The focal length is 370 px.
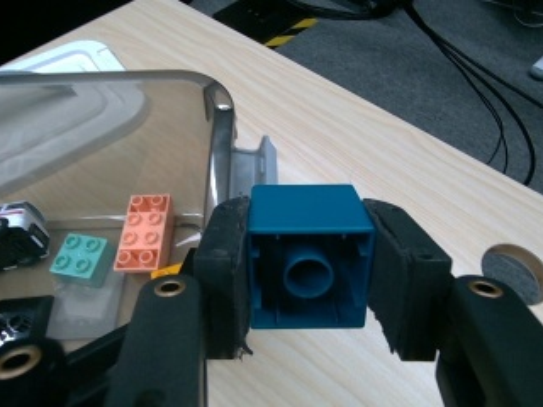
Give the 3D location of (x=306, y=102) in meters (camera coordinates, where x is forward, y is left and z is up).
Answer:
(0.386, -0.036, 0.106)

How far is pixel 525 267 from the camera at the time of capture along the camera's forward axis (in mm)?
292

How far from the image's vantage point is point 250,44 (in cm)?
44.4

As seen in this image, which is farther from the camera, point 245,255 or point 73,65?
point 73,65

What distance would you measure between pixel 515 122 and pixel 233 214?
1427mm

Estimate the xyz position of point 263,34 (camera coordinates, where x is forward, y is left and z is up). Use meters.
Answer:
(1.503, 0.031, 0.690)

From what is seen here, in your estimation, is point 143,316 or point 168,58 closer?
point 143,316

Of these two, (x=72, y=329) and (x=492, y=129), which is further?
(x=492, y=129)

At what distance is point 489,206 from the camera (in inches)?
12.19

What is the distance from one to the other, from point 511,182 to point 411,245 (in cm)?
31.0

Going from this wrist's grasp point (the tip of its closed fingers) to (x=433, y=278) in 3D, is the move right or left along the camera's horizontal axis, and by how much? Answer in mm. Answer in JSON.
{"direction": "right", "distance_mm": 22}

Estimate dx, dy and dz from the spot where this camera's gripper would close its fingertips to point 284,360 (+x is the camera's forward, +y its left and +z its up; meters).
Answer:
(0.135, 0.001, -0.099)

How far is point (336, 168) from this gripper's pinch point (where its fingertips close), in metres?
0.232

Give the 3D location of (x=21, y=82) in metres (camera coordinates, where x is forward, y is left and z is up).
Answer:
(0.215, 0.146, 0.071)

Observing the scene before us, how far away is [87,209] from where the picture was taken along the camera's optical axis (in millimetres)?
316

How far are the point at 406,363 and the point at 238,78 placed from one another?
0.321 metres

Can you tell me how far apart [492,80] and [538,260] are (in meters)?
1.313

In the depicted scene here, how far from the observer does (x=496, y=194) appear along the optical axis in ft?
1.039

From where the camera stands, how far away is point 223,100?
0.199 meters

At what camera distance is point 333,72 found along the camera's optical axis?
1383 millimetres

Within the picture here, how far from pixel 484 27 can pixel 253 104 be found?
1.578 meters

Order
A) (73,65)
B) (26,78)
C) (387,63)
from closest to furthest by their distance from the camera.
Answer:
(26,78)
(73,65)
(387,63)

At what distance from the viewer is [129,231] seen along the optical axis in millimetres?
276

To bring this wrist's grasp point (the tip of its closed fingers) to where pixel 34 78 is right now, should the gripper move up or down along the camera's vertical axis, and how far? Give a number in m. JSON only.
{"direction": "up", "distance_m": 0.080}

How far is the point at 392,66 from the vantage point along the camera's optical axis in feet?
4.574

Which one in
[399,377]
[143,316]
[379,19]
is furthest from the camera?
[379,19]

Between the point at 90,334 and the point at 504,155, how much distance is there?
4.152 ft
